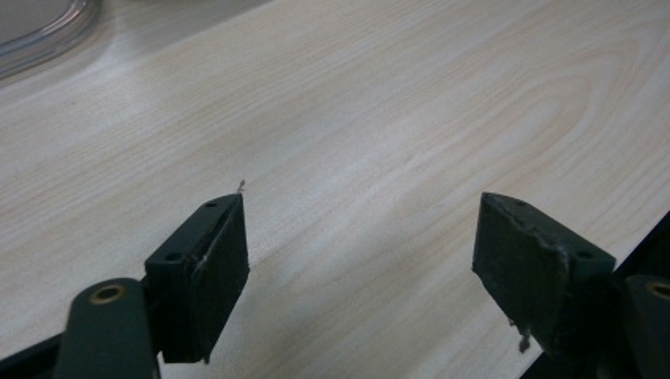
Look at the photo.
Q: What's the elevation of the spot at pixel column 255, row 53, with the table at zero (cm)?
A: Roughly 0.0 centimeters
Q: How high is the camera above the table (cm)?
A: Roughly 12.5 centimeters
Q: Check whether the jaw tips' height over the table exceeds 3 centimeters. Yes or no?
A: No
